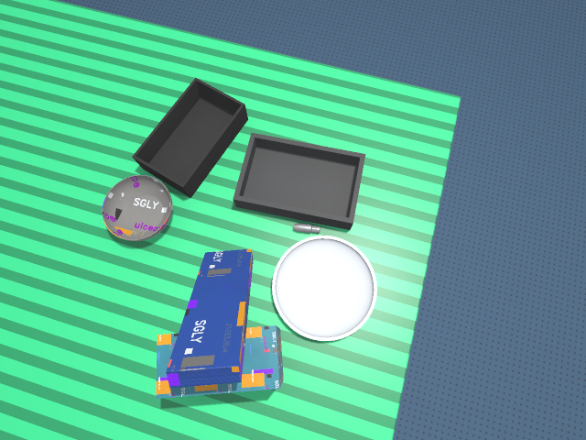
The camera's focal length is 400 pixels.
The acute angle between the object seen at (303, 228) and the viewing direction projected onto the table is 80 deg.
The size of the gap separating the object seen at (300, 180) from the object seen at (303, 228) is 0.6cm.
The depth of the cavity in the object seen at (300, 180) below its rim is 2.8cm.
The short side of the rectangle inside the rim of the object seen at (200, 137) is 8.7cm.
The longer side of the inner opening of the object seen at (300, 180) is 16.4cm.
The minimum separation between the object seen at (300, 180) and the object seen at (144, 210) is 9.0cm.
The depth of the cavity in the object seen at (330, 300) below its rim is 1.3cm.
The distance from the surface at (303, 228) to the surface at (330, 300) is 11.1cm.
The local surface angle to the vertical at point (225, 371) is 50 deg.
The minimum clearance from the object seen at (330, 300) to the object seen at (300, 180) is 1.9cm.
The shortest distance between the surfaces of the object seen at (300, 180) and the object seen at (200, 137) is 3.2cm.
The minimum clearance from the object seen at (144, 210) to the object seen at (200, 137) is 0.7cm.
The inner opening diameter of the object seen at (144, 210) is 9.9cm.
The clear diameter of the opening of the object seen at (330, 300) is 13.9cm.
